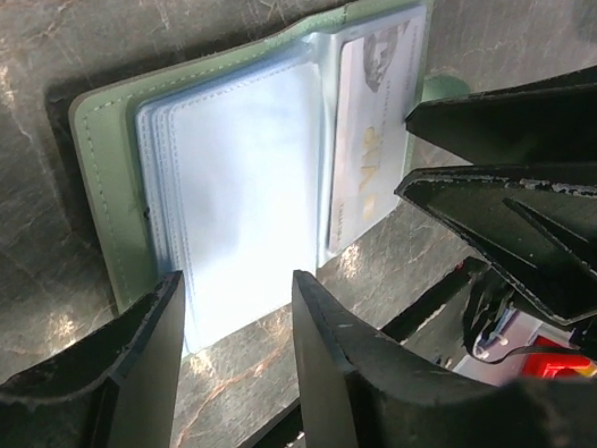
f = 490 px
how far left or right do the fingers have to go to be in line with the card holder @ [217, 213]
0.2 inches left.
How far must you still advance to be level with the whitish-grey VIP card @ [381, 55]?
Something like 3.0 inches.
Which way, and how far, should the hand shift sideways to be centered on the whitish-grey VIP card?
For the whitish-grey VIP card: 2.0 inches right.
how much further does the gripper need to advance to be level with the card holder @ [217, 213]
0.6 inches or so.
